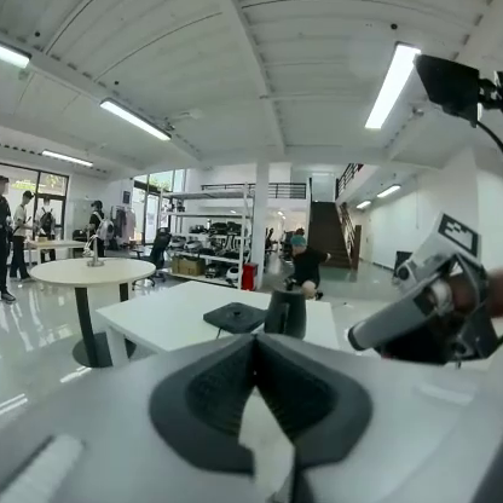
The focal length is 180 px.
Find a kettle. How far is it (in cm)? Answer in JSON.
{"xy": [287, 316], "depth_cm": 45.7}
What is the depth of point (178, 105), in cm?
215.3
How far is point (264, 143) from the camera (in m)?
3.281
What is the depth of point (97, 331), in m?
1.439
